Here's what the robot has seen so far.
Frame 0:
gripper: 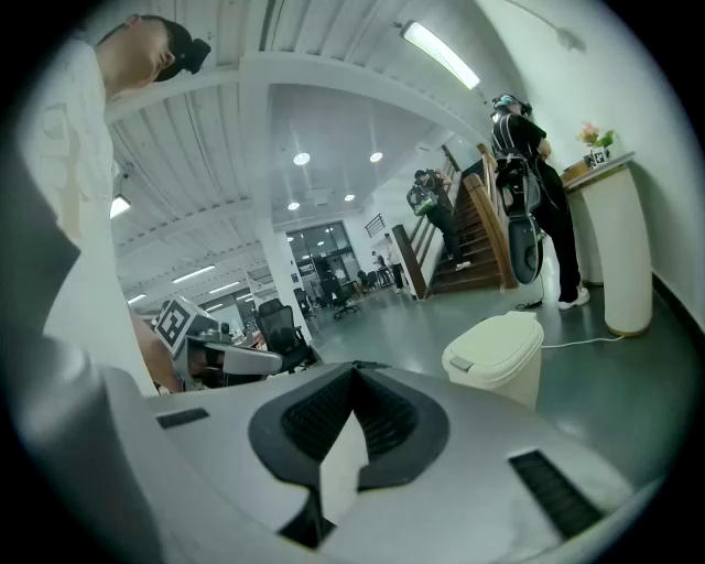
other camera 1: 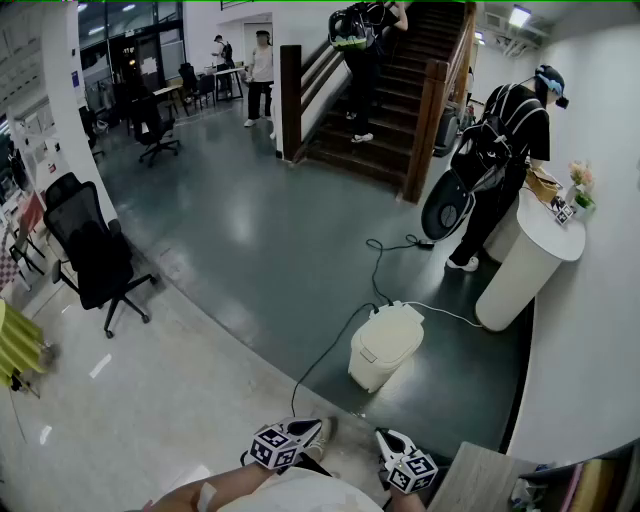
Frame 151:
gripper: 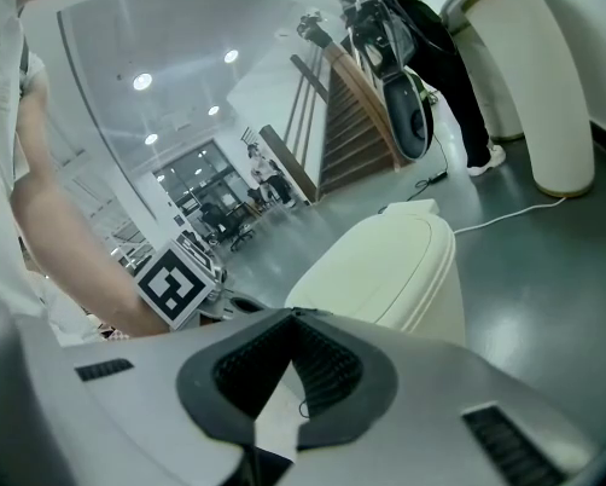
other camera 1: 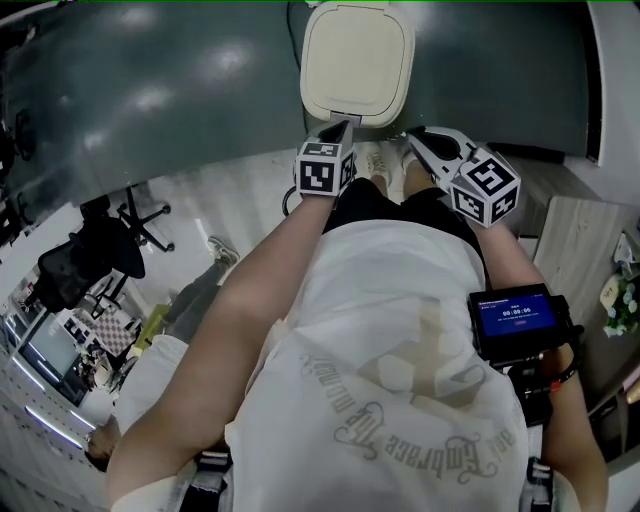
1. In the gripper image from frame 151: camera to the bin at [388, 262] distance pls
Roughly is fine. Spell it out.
twenty-five centimetres
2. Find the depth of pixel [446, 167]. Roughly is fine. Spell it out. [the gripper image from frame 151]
one hundred six centimetres
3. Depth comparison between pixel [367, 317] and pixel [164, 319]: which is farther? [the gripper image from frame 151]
pixel [367, 317]
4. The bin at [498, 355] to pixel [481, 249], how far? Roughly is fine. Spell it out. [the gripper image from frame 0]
two hundred fifty-seven centimetres
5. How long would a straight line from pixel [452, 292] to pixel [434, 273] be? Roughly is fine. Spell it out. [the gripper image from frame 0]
sixty-five centimetres
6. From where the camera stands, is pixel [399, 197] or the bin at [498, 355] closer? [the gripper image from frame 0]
the bin at [498, 355]
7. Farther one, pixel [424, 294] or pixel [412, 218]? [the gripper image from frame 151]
pixel [412, 218]
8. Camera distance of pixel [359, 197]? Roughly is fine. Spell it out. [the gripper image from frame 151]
one hundred eighty centimetres
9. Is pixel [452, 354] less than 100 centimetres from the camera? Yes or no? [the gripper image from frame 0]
yes
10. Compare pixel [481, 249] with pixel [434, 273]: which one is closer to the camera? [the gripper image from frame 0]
pixel [481, 249]
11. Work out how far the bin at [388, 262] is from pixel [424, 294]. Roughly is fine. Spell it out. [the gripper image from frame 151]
seven centimetres
